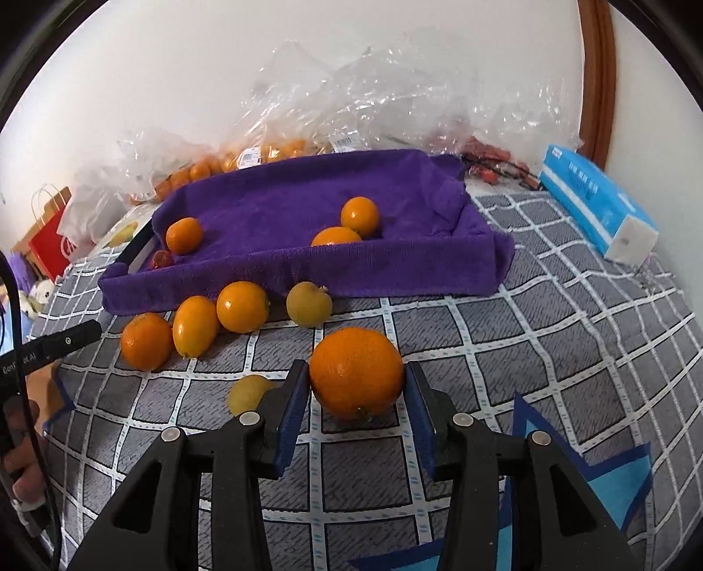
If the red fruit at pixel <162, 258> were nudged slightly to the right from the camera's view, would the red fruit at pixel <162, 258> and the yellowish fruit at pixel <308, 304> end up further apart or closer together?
closer together
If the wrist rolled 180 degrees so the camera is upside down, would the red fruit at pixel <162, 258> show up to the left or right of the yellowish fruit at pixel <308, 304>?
right
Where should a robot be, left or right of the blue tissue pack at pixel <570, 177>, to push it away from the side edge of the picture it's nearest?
right
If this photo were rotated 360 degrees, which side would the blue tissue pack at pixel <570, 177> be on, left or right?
right
